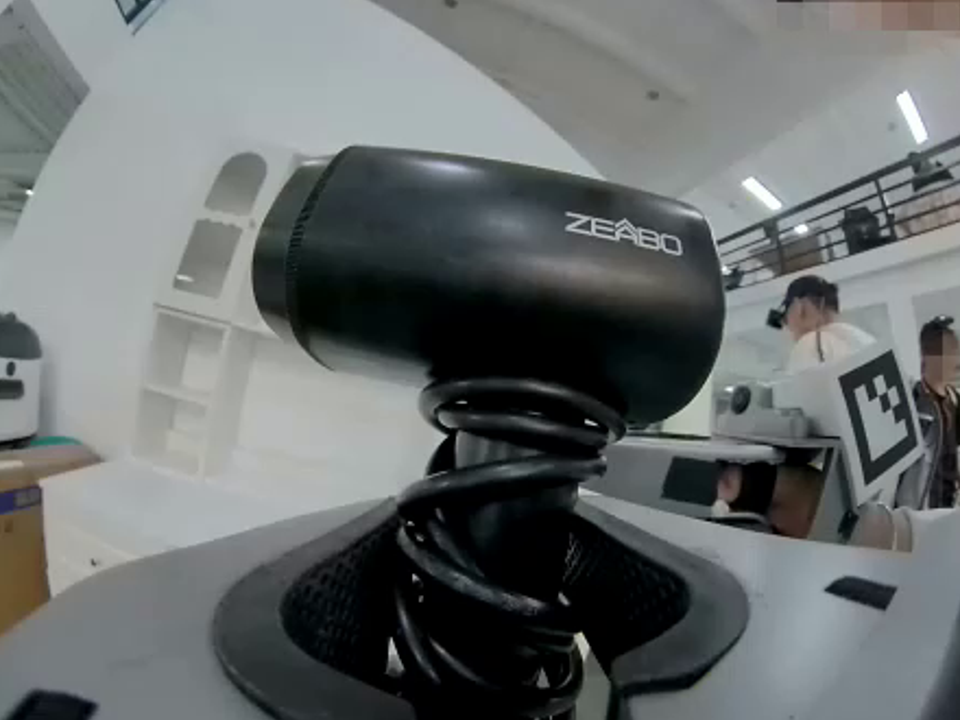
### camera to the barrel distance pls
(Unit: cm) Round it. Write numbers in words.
Eight centimetres.

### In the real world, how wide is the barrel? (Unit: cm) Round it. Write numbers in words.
Six centimetres.

